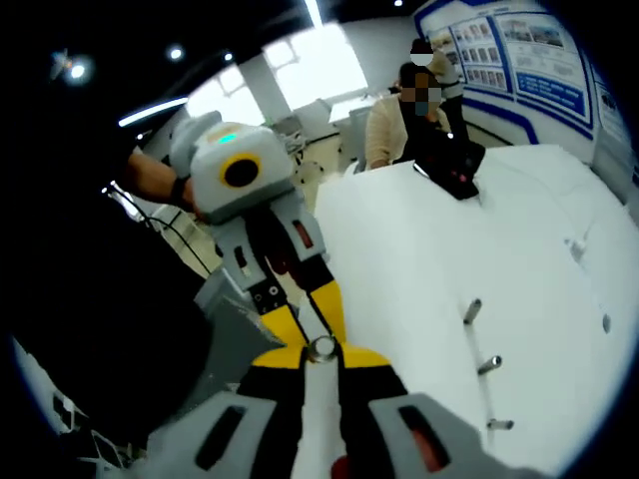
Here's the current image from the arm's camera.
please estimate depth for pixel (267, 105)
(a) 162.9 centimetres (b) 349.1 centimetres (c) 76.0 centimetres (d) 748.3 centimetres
(b)

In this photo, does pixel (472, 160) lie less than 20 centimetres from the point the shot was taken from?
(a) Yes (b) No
(b)

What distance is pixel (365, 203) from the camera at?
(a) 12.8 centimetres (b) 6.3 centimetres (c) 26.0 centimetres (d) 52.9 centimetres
(d)

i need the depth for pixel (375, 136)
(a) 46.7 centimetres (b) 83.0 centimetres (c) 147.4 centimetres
(b)

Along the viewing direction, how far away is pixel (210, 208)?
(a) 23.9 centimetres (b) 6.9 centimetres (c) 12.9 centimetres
(c)

